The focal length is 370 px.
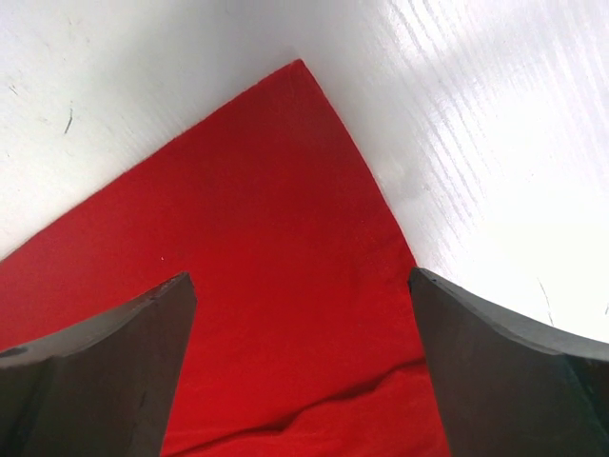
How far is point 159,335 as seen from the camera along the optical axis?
0.112 meters

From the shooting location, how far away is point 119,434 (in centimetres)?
8.9

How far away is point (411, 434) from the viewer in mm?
283

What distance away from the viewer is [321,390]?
26.3cm

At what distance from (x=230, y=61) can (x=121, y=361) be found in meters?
0.118

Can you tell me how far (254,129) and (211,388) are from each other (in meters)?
0.201

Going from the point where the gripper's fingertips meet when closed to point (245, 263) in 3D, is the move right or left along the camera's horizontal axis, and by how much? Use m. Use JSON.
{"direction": "left", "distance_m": 0.032}

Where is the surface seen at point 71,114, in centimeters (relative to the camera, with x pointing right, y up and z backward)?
(-10.8, 5.5, -16.8)

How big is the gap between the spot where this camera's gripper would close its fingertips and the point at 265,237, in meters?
0.052

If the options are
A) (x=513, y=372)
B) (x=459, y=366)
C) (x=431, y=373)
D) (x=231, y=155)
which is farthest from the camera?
(x=231, y=155)

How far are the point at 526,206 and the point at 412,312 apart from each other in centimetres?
8.4

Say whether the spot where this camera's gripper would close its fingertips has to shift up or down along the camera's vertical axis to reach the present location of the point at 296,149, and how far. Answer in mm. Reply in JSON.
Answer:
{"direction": "up", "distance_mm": 55}

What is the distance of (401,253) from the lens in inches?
7.60

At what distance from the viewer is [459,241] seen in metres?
0.187

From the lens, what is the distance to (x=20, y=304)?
0.246 meters

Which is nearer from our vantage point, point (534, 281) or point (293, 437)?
point (534, 281)

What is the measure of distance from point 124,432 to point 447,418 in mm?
92

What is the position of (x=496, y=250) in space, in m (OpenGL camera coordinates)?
(0.096, -0.009, -0.187)

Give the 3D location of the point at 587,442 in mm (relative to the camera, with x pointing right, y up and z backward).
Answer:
(46, -34, -61)

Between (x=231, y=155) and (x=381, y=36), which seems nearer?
(x=381, y=36)

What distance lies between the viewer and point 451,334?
0.356 feet

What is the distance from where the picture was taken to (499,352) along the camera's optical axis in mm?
82

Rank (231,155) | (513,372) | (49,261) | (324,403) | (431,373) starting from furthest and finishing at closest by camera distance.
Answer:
(324,403) → (49,261) → (231,155) → (431,373) → (513,372)

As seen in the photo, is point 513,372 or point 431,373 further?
point 431,373

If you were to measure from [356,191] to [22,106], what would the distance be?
15.9 cm

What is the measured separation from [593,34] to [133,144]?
0.631 ft

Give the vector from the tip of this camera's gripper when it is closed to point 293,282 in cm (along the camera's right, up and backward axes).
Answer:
(-0.6, -1.0, -6.1)
